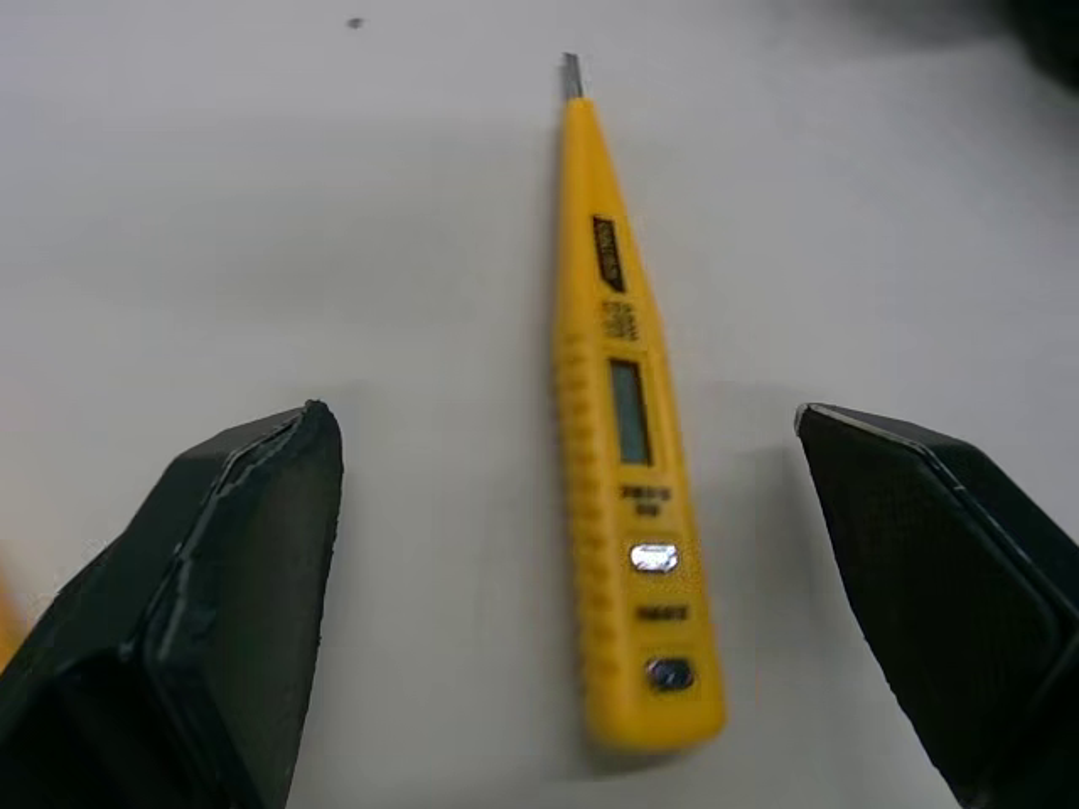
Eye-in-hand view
Do you know how wide the yellow voltage tester near (653,686) is, in m? 0.018
